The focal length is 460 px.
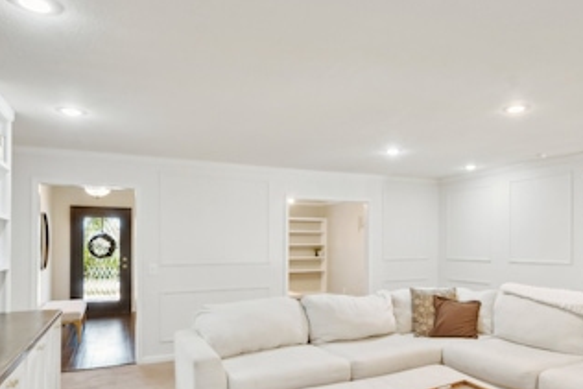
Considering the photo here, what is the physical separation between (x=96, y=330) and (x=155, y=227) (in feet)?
9.92

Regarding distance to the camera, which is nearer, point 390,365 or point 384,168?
point 390,365

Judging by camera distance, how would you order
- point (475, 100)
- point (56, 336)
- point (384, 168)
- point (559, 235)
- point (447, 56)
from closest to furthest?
point (447, 56) → point (475, 100) → point (56, 336) → point (559, 235) → point (384, 168)

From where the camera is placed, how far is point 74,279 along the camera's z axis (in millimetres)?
9175

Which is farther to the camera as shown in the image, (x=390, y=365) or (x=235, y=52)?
(x=390, y=365)

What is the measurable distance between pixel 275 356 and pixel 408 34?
2.72 meters

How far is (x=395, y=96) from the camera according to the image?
318cm

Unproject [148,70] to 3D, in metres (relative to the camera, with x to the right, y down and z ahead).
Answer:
(-0.80, -0.71, 2.93)

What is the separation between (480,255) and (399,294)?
7.43ft

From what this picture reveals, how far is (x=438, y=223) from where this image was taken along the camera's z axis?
7.32m

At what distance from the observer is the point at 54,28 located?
242 centimetres

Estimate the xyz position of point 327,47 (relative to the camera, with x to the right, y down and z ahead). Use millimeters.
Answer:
(211, -744, 2421)

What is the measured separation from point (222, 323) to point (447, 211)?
15.0 ft

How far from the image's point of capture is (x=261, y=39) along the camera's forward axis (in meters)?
2.38

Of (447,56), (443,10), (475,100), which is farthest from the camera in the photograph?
(475,100)

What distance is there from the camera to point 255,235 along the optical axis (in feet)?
20.6

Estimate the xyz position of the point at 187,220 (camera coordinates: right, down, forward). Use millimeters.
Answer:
(-1235, 358, 5978)

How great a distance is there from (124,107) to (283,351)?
232 centimetres

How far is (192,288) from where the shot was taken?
594 cm

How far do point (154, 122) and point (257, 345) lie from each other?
208cm

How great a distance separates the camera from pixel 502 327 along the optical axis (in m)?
4.07

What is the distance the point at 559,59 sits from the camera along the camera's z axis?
94.6 inches
